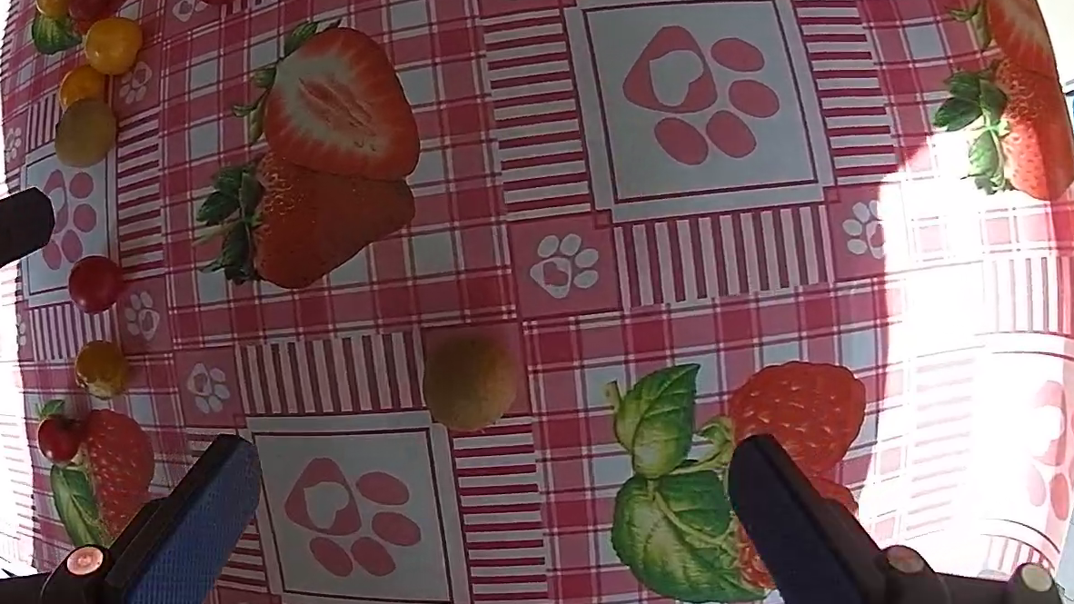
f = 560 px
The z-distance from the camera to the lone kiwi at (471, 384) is 14.6 cm.
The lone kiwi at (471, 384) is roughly 2.5 cm across.
